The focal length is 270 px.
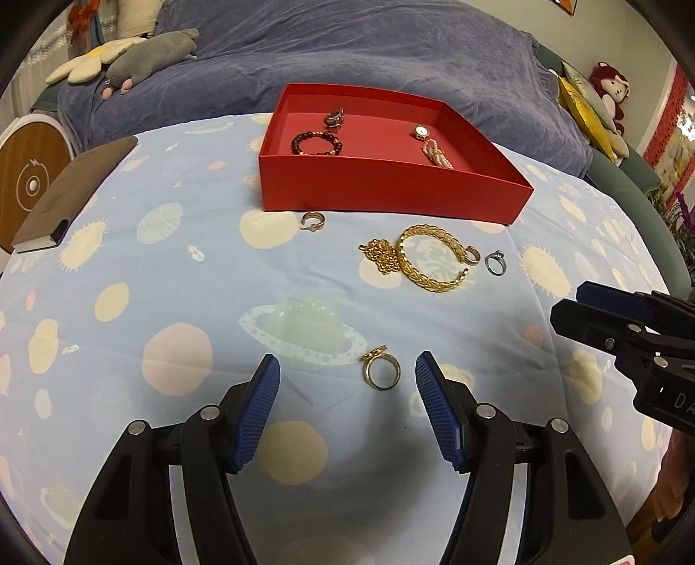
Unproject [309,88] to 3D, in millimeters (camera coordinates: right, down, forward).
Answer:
(-56, -283, 294)

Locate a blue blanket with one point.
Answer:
(348,57)

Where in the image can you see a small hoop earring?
(313, 221)

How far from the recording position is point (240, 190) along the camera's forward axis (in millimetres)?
211

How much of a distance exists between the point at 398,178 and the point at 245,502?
22.4 centimetres

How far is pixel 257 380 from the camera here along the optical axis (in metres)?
0.095

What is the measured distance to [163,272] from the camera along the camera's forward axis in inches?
6.18

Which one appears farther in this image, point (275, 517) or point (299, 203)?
point (299, 203)

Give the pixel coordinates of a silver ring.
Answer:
[495, 263]

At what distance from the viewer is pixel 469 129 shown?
10.90 inches

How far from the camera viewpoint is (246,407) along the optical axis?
79mm

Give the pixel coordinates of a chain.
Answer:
[383, 257]

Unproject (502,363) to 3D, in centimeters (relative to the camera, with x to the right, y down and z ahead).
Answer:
(10.1, 4.7, 15.2)

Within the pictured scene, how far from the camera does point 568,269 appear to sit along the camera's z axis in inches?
8.63

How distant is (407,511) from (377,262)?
0.156m

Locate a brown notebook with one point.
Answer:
[70, 191]

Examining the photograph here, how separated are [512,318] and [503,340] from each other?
0.023m

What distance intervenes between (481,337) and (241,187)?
227 millimetres

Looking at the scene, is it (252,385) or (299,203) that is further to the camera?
(299,203)

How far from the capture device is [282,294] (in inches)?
6.34

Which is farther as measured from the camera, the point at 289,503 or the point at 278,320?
the point at 278,320

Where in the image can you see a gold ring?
(381, 373)

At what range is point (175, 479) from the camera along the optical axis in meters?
0.091
